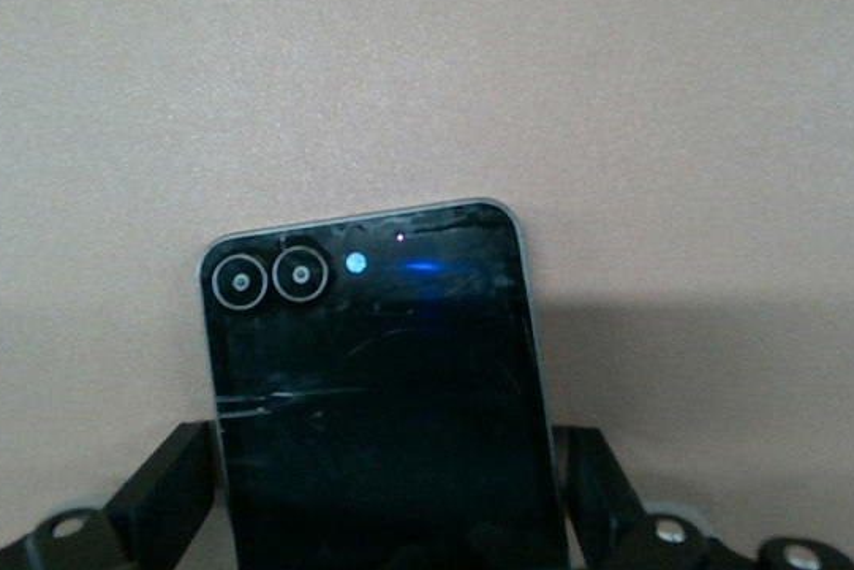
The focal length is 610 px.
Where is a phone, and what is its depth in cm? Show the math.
Pixel: (388, 453)
Edges: (218, 428), (539, 381)
Span in the image = √((539 - 218)² + (428 - 381)²) = 324 px
Actual span ≈ 7.0 cm
Depth = focal length × actual span / span in the image = 610 × 7.0 / 324 = 13.2 cm
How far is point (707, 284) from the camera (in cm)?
14.6
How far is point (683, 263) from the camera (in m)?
0.146
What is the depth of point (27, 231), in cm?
15.1
